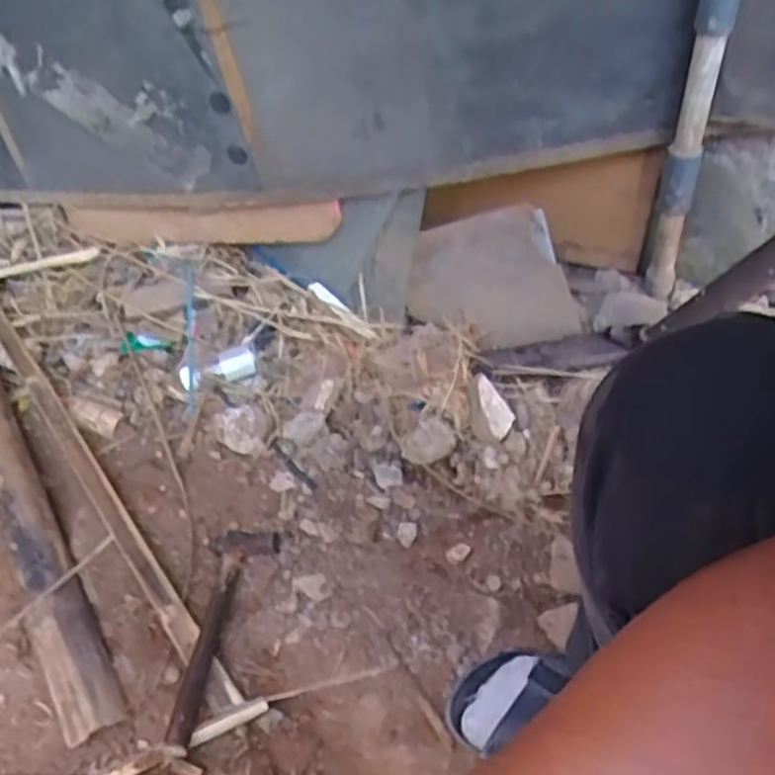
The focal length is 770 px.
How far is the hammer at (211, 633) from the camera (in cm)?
75.9
